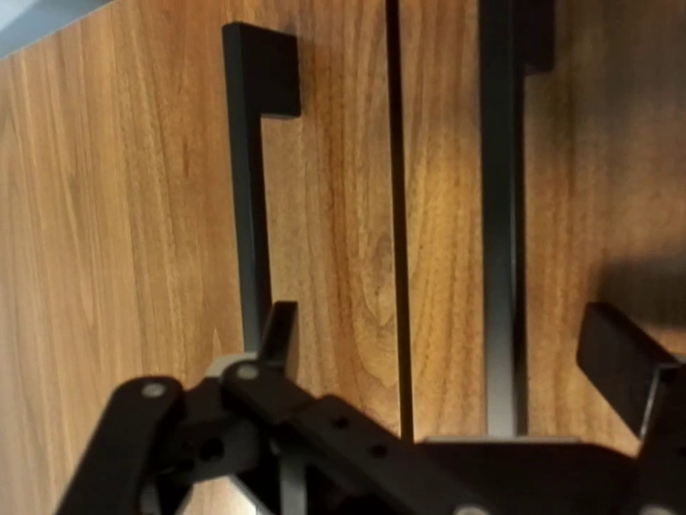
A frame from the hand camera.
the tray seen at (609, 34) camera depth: not found
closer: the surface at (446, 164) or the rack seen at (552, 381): no rack visible
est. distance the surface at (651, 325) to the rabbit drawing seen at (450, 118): rabbit drawing not found
